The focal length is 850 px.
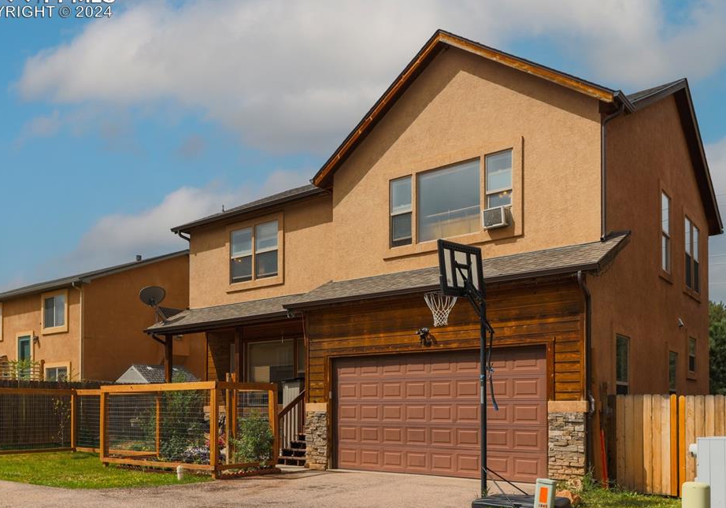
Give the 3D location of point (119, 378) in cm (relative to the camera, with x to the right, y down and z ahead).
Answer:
(-869, 444, 3023)

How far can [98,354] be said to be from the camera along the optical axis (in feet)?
99.3

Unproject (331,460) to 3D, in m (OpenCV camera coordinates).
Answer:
(-0.66, 4.40, 18.11)

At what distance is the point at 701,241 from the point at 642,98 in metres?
7.54

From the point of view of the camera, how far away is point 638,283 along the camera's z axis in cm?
1712

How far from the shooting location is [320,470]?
17.9 meters

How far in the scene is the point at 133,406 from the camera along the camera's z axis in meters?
19.3

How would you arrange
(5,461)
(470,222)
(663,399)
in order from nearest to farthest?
(663,399)
(470,222)
(5,461)

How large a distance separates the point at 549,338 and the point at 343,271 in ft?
20.3

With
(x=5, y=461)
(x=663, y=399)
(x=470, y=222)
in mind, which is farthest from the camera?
(x=5, y=461)

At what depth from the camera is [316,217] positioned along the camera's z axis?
2151cm

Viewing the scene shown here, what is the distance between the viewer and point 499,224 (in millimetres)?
16478

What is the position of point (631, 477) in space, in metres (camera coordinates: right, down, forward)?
(4.45, 3.70, 14.06)

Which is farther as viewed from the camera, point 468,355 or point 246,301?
point 246,301

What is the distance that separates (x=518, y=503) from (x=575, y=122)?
7474mm

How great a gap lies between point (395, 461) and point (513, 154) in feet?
21.5

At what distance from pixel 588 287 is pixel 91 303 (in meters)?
21.0

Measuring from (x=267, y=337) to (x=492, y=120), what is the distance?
9.71m

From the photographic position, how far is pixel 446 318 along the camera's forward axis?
634 inches

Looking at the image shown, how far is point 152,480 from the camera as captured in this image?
15.8 meters

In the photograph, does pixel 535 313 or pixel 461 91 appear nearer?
pixel 535 313

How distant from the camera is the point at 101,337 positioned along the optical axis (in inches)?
1203

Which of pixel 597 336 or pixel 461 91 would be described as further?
pixel 461 91
